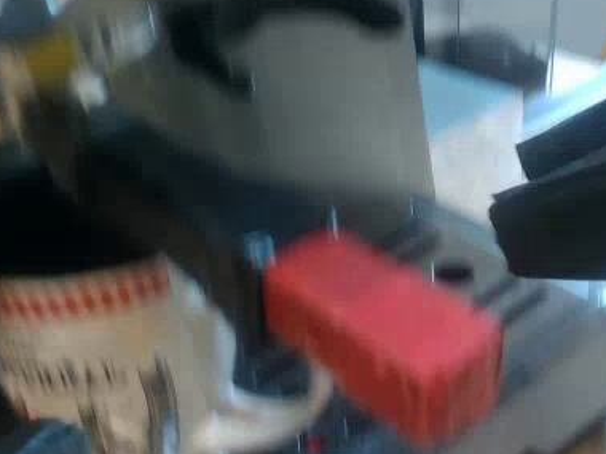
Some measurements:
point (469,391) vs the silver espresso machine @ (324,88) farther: silver espresso machine @ (324,88)
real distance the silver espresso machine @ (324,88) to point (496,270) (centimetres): 10.8
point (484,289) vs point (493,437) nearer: point (493,437)
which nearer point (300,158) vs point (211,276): point (211,276)
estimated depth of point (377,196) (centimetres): 45.2
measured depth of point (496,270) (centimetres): 41.5
